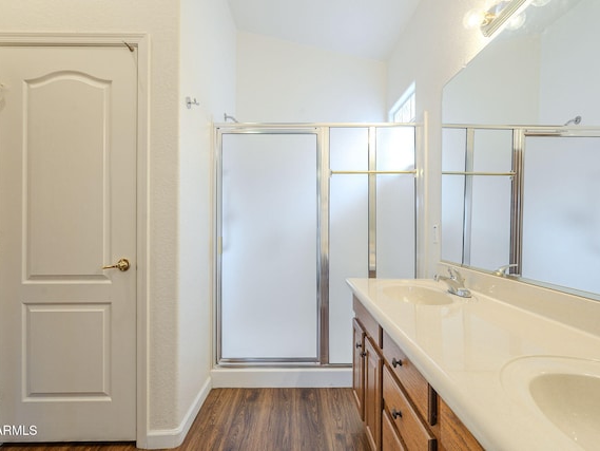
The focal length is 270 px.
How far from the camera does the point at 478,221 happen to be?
4.52 feet

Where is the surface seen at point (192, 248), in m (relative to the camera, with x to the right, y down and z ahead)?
(-0.68, 0.15, 1.71)

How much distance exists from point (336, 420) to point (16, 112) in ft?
8.49

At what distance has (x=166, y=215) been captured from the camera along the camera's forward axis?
1.49 m

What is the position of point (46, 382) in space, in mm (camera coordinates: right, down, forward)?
(-1388, 862, 1465)

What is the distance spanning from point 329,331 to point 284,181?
1289 millimetres

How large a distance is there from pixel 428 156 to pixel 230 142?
155cm

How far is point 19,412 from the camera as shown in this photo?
1.45m

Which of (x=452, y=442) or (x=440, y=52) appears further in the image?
(x=440, y=52)

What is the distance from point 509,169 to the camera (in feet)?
3.76

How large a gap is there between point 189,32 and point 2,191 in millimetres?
1381

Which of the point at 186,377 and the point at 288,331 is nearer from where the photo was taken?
the point at 186,377

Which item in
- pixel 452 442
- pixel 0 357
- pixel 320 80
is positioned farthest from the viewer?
pixel 320 80

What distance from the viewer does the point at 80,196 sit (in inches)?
58.3

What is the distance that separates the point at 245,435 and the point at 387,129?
7.95 ft

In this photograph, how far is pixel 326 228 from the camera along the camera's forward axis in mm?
2202

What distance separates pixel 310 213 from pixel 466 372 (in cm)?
171

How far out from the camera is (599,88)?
797mm

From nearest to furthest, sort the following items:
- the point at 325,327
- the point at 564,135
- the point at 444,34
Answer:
the point at 564,135 < the point at 444,34 < the point at 325,327

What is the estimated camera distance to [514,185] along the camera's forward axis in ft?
3.66

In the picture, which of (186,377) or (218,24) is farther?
(218,24)

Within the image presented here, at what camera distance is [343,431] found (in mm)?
1608

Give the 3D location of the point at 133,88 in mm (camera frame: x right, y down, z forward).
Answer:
(-924, -761, 1485)
